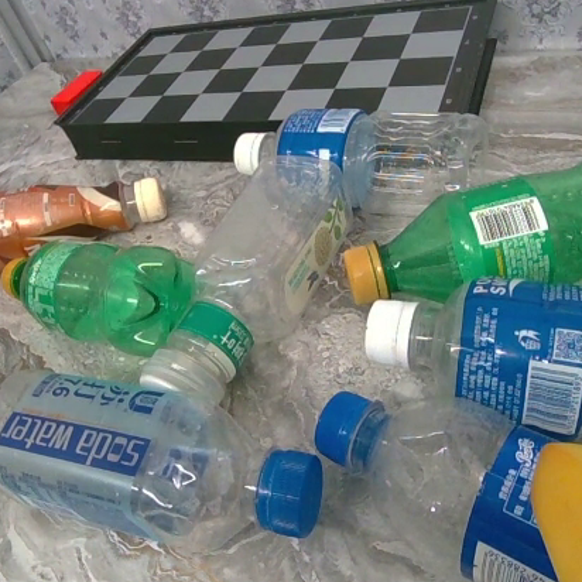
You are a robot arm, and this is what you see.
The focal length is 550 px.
If the green bottle seen at (x=89, y=291) were moved to the opposite side of the gripper, would it then be to the right of the gripper from the camera's view? Answer: yes
With x increasing to the right across the image, is the x-coordinate of the white bottle cap seen at (x=390, y=317) less than that of the blue-capped bottle seen at (x=146, y=464)? Answer: no
Pushing the blue-capped bottle seen at (x=146, y=464) away from the white bottle cap seen at (x=390, y=317): left or right, camera view? Answer: left
